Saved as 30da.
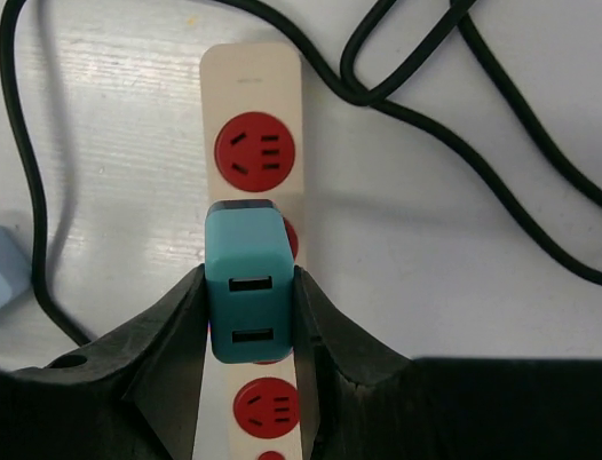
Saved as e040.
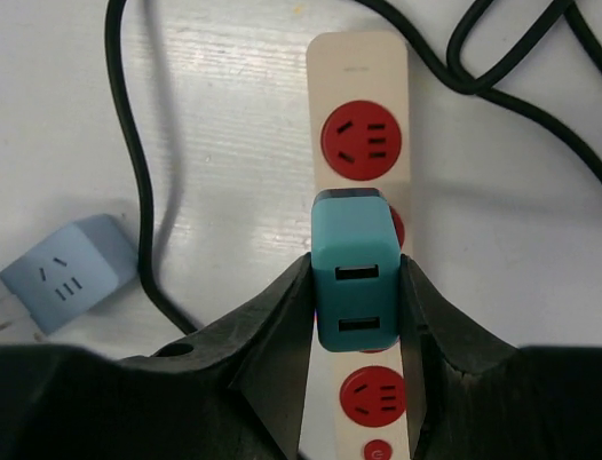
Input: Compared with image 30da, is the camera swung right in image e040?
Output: no
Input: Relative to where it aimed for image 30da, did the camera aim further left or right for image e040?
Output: left
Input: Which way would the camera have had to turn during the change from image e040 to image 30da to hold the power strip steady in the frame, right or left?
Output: left
